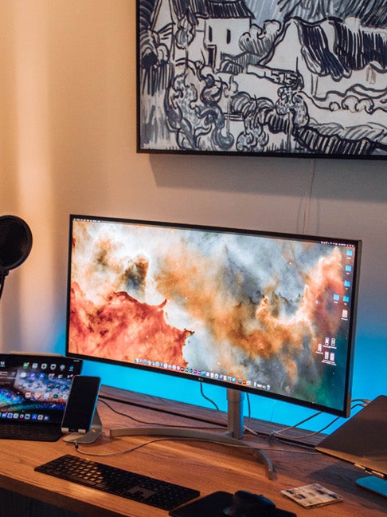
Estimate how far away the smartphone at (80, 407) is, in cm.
261.5
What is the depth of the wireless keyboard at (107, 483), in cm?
226.6
